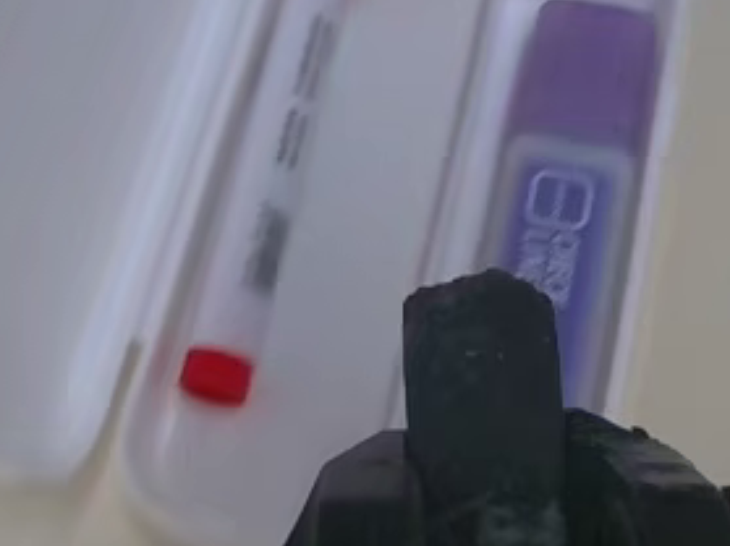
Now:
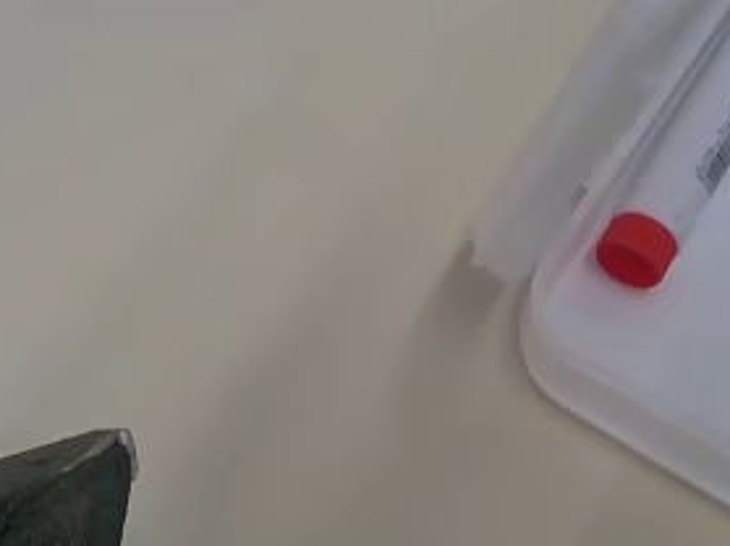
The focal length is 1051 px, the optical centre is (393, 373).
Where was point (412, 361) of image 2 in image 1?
out of view
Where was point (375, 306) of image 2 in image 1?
out of view
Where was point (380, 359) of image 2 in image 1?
out of view
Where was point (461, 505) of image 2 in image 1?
out of view
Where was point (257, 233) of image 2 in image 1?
out of view
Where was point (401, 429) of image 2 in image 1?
out of view
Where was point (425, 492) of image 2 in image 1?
out of view
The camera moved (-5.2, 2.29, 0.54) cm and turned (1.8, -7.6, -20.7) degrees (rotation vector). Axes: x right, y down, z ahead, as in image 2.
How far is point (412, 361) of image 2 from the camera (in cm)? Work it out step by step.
Same point in image 1: out of view, so can't triangulate
Depth ≈ 19.5 cm
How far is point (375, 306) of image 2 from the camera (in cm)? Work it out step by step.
Same point in image 1: out of view, so can't triangulate
Depth ≈ 20.0 cm
